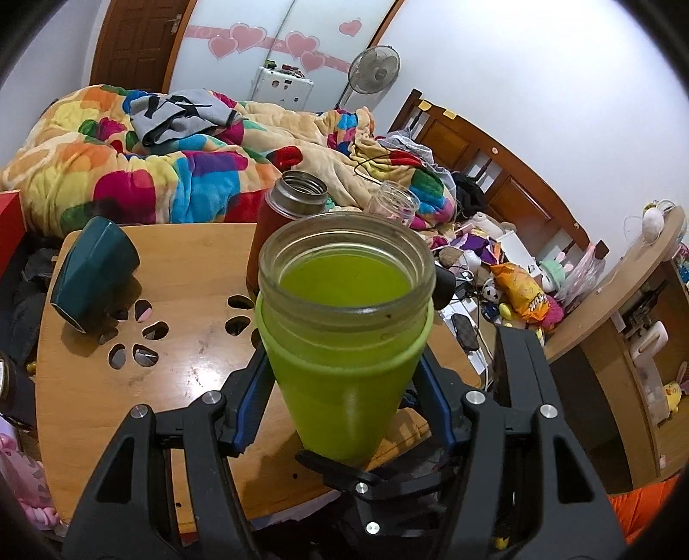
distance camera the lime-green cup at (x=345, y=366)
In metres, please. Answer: 0.072 m
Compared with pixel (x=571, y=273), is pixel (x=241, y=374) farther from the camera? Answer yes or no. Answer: no
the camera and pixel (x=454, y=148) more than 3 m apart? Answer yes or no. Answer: no
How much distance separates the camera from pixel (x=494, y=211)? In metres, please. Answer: 1.160 m
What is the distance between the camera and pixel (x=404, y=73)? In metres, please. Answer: 1.475 m
